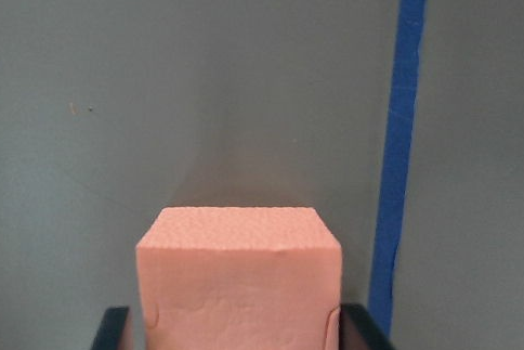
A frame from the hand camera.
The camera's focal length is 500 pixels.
> Per the end effector's camera, does it need to go up or down to point at the orange block at column 240, row 282?
up
> Side offset from my fingertips to the orange block at column 240, row 282?
right 0.1 centimeters
